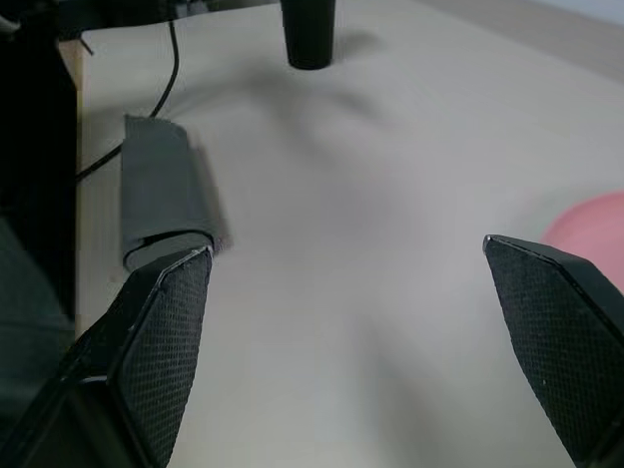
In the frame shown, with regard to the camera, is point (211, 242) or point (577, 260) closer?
point (577, 260)

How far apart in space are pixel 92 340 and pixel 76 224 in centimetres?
31.3

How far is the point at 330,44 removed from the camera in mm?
476

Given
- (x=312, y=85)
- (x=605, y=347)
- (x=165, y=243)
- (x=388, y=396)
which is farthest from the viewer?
(x=312, y=85)

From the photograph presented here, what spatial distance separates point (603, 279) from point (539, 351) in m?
0.019

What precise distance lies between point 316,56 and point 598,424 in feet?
1.562

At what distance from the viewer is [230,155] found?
37.3cm

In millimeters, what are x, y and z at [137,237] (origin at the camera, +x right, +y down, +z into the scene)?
(-121, 3, 270)

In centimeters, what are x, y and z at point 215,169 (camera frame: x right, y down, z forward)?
(-8.9, -5.9, 35.8)

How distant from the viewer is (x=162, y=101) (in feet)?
1.482

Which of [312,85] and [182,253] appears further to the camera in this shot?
[312,85]

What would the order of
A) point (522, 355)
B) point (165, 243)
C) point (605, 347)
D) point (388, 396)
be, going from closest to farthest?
1. point (605, 347)
2. point (522, 355)
3. point (388, 396)
4. point (165, 243)

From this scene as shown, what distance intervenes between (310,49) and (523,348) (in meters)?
0.448

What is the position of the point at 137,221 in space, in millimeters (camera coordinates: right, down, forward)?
(-126, -9, 280)

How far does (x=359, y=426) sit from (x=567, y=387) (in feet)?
0.463

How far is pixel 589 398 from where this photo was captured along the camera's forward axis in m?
0.065

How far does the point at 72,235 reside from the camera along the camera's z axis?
32.1 centimetres

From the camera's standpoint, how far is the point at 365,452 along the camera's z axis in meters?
0.183

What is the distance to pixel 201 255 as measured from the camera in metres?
0.093

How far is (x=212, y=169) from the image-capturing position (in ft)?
1.176

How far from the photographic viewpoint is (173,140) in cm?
35.3

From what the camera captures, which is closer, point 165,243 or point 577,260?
point 577,260
